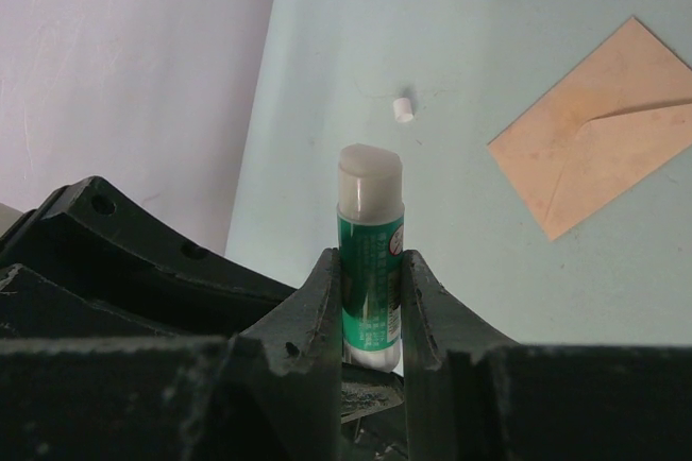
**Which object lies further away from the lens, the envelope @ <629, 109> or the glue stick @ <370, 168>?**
I'd go with the envelope.

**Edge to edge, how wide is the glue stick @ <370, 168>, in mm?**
Roughly 17 millimetres.

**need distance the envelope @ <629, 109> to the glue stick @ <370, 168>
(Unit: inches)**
~12.8 inches

